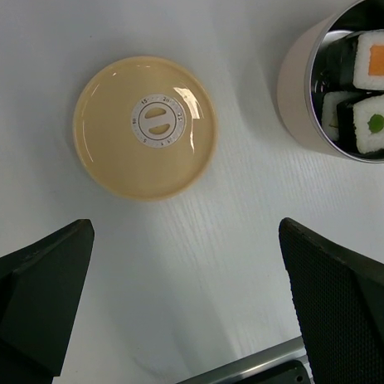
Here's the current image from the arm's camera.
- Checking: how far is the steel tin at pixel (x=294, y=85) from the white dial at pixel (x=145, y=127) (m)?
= 0.119
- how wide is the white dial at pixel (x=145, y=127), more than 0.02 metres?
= yes
